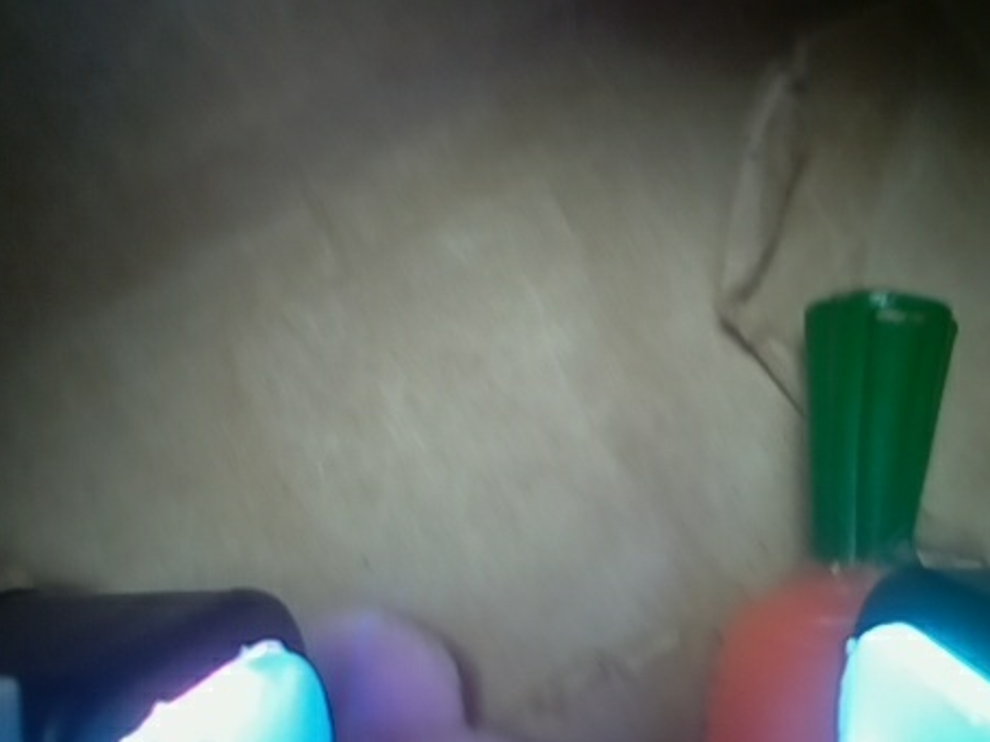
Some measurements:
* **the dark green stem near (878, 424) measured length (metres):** 0.035
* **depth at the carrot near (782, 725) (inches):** 3.4
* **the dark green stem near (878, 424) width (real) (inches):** 0.7
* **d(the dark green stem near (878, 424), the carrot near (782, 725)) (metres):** 0.039
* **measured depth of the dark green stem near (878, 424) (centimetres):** 9.1
